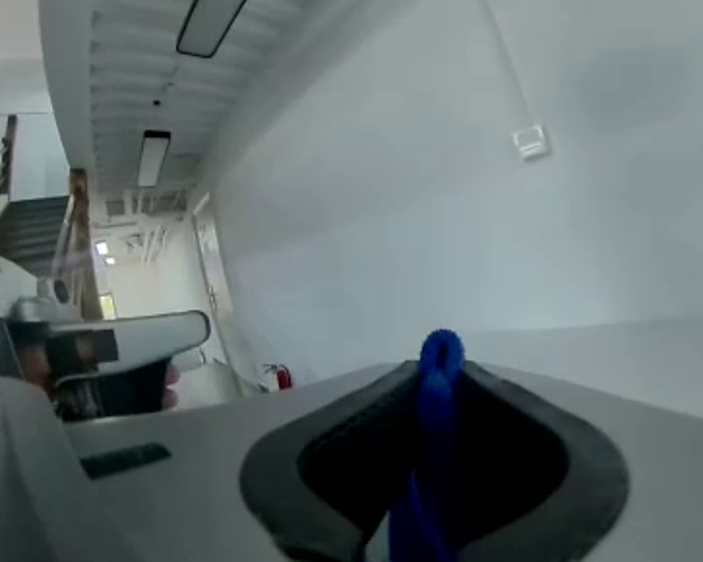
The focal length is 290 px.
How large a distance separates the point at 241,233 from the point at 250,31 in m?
1.523

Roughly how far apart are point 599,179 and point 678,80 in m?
0.354

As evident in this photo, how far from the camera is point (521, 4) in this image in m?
0.531

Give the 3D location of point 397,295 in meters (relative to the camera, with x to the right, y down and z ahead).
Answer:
(0.195, 0.065, 1.257)

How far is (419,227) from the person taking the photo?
1077 millimetres

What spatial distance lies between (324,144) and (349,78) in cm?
35.1

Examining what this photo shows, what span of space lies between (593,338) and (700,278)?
35.2cm

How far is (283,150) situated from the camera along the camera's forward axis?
1702mm

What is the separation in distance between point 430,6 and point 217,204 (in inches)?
103.50

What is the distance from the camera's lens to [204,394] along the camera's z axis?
3712mm

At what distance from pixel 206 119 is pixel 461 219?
8.488ft

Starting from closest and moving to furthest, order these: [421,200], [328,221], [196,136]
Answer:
[421,200] < [328,221] < [196,136]

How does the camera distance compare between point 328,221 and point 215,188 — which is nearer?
point 328,221

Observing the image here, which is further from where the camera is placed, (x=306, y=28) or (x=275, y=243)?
(x=275, y=243)

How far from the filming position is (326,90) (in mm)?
1295

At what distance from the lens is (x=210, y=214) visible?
3124 millimetres

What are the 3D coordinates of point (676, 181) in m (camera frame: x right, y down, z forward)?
(0.786, -0.208, 0.401)

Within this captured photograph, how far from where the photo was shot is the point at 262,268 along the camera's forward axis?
7.461ft

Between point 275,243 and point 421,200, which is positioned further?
point 275,243

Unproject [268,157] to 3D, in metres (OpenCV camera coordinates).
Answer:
(-0.583, -0.784, 1.868)

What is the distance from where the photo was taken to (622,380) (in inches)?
25.03

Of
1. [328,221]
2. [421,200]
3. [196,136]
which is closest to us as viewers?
[421,200]

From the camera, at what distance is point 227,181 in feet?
8.317
